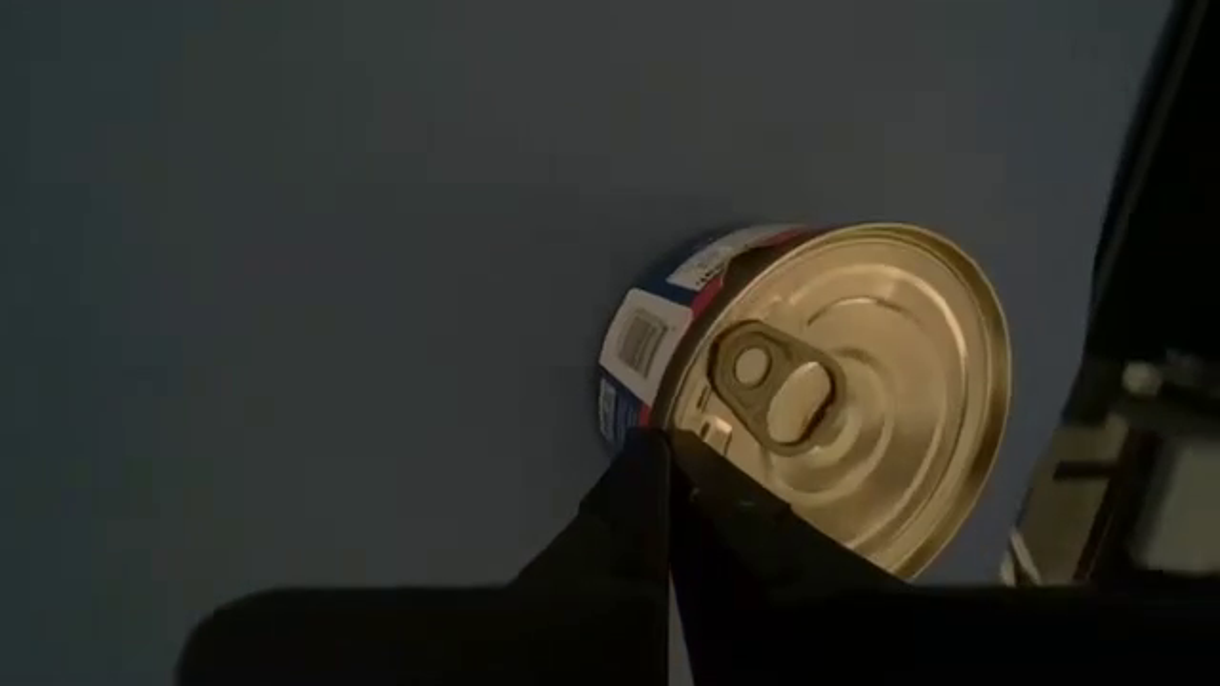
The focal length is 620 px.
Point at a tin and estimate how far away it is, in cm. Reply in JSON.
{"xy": [807, 342], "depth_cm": 12.5}
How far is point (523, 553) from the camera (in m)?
0.156
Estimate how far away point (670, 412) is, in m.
0.117
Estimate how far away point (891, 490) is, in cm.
14.0
